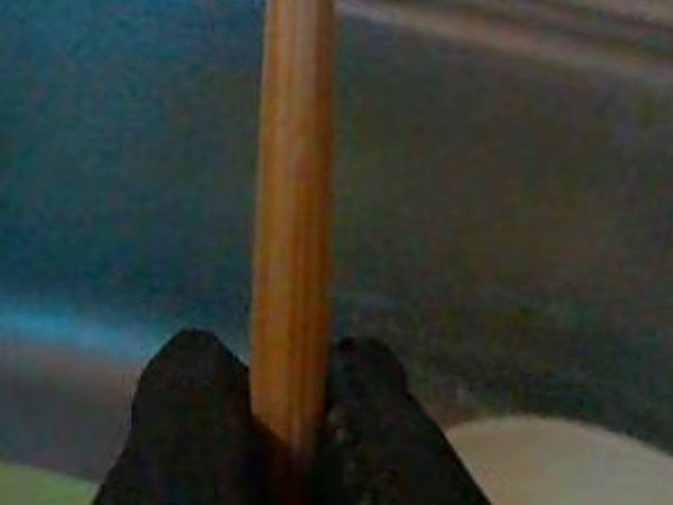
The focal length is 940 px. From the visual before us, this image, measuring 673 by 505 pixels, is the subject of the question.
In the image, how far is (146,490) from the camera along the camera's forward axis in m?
0.066

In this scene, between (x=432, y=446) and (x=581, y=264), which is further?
(x=581, y=264)

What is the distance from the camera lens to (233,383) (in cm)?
8.4

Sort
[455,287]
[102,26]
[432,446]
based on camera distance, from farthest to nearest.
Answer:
1. [455,287]
2. [102,26]
3. [432,446]

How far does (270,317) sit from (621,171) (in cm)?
27.5

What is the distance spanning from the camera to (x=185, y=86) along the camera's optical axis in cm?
32.7

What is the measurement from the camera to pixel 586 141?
0.335 metres

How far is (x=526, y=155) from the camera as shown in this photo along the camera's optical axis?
1.108 ft

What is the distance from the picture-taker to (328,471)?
3.03 inches

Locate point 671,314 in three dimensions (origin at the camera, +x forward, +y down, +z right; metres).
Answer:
(0.356, 0.024, 0.122)

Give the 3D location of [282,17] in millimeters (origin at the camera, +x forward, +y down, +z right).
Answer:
(99, -25, -6)

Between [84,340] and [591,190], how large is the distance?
0.652ft

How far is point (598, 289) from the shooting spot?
358mm

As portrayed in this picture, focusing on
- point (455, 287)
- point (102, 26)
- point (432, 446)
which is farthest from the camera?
point (455, 287)

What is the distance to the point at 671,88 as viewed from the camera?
1.073ft

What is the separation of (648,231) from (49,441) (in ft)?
0.755

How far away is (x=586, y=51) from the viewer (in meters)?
0.326

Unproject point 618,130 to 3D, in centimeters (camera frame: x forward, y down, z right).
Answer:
(33.2, -4.1, 9.5)

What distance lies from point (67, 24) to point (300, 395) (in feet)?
0.875

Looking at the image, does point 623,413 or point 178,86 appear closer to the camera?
point 178,86

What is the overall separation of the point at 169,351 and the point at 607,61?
10.62 inches

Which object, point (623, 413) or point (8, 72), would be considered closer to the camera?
point (8, 72)

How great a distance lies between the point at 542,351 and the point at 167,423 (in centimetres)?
31.4
